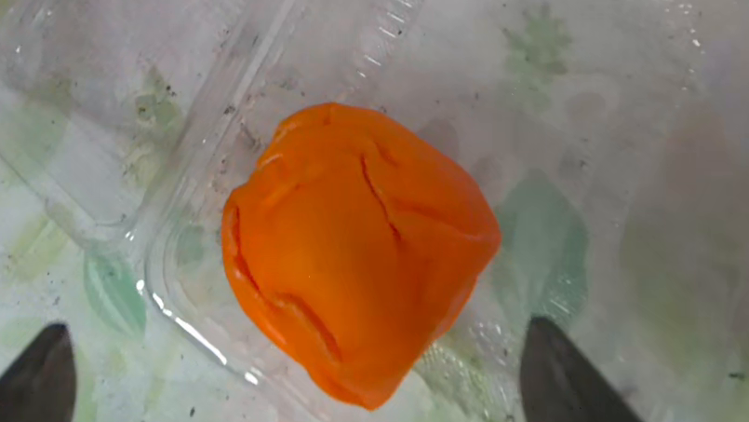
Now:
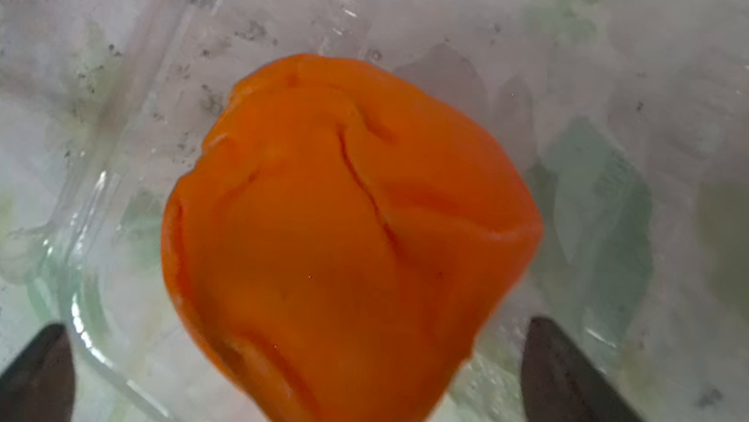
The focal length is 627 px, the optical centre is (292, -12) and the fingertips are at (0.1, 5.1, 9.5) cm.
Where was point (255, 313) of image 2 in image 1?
[296, 282]
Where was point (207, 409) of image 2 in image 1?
[251, 359]
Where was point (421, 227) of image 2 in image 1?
[416, 227]
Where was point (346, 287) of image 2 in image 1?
[362, 266]
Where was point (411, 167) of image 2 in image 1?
[411, 186]
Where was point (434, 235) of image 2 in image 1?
[426, 233]
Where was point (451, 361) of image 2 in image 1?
[433, 320]
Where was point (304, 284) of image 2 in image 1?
[332, 263]
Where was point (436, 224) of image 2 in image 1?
[427, 226]
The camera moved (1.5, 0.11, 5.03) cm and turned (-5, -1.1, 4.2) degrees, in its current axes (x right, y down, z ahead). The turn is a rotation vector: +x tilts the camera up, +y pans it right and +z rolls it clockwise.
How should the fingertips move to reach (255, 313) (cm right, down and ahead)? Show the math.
In image 1: (296, 282)
Lens distortion: small
With the camera's turn undone = (296, 282) rotated by (5, 1.1, -4.2) degrees = (326, 216)
Disparity in y = 216 - 313 = -97 px
Pixels from centre = 216 - (-12) = 228 px
Depth = (focal length * move down - pixels from centre * move ahead) / disparity = (627 * 0.11 - 228 * 5.03) / (-97) = (68.97 - 1146.84) / (-97) = -1077.87 / (-97) = 11.1 cm
Right of the camera: about -0.7 cm
Down from the camera: about 5.4 cm
Offset = (right, down, depth) - fingertips = (-0.7, 5.4, 11.1) - (0.1, 5.1, 9.5) = (-0.8, 0.3, 1.6) cm
If I closed now, would that point be between the fingertips? maybe
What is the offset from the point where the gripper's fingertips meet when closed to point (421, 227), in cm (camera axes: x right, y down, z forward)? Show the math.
In image 1: (416, 227)
Lens distortion: small, but non-square pixels can throw off triangulation
Estimated depth: about 10.9 cm
Right of the camera: about 2.2 cm
Down from the camera: about 3.9 cm
Offset = (right, down, depth) - fingertips = (2.2, 3.9, 10.9) - (0.1, 5.1, 9.5) = (2.1, -1.2, 1.4) cm
If I closed now, would that point be between the fingertips? no
